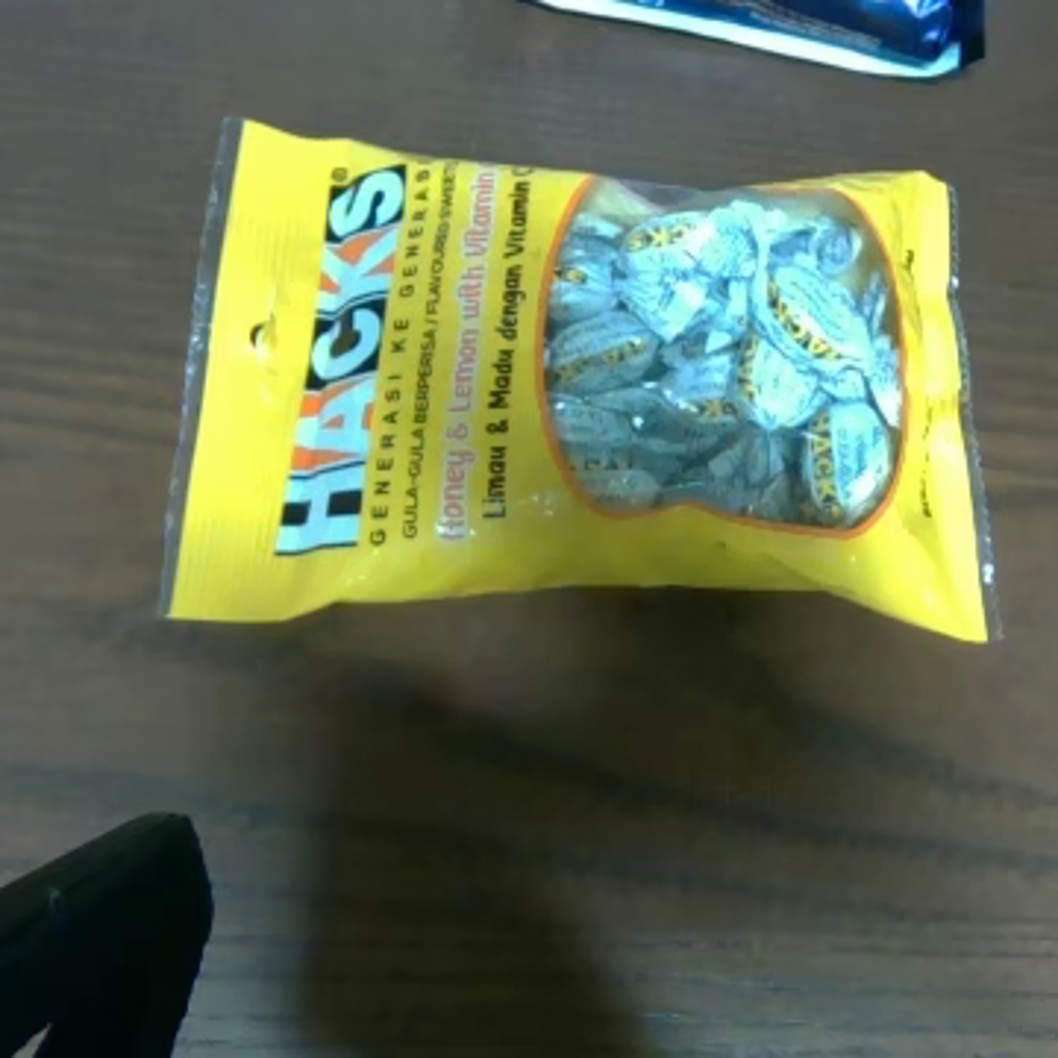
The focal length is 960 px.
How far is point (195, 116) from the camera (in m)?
0.242
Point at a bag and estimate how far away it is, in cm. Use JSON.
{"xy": [556, 380], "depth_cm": 18.6}
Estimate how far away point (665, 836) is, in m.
0.191
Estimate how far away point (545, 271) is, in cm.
19.3
